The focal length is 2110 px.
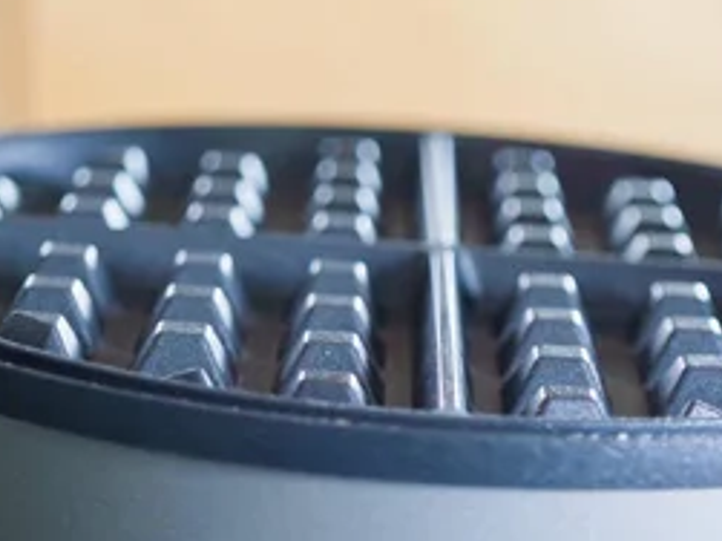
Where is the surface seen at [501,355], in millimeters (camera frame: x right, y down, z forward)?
(60, 36, 894)

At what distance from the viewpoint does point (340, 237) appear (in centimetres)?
99

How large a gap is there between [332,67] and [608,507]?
2116 millimetres

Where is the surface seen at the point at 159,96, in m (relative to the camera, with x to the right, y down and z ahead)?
(-0.26, -0.22, 2.76)

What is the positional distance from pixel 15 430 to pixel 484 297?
11.9 inches

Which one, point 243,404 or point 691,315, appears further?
point 691,315

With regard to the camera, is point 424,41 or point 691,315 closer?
point 691,315

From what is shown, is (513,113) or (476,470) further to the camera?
(513,113)

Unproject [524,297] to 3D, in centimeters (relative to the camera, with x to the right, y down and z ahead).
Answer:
(7, 1, 91)

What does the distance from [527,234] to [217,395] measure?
15.0 inches

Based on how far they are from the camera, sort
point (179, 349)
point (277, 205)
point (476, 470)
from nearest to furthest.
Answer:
point (476, 470) < point (179, 349) < point (277, 205)

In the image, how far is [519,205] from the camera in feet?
3.55

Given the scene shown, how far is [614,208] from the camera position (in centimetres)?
114

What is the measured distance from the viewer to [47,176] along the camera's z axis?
1147mm

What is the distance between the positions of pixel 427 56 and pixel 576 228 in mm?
1604

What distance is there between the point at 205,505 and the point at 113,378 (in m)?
0.05

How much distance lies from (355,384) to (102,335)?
0.16 meters

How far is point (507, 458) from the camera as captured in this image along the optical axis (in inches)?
25.7

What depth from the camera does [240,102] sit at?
2744 millimetres

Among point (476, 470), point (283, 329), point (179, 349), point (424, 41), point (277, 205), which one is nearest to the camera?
point (476, 470)

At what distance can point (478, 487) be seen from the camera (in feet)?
2.15

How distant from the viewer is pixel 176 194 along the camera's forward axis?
1.18 m

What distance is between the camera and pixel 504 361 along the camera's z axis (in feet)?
2.91
